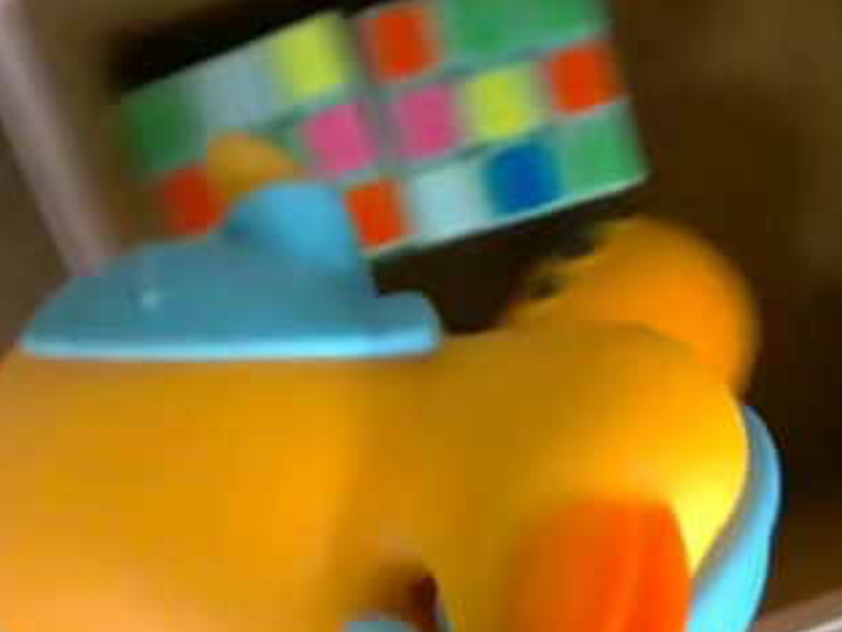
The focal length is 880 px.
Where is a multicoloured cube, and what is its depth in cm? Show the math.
Pixel: (464, 130)
Opposite edges: (150, 186), (617, 69)
Span in pixels = √((617 - 150)² + (186 - 69)²) = 481 px
Real span ≈ 11.6 cm
Depth = focal length × real span / span in pixels = 880 × 11.6 / 481 = 21.2 cm
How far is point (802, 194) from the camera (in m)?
0.280
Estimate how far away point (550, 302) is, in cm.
22.7
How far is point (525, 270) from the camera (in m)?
0.276
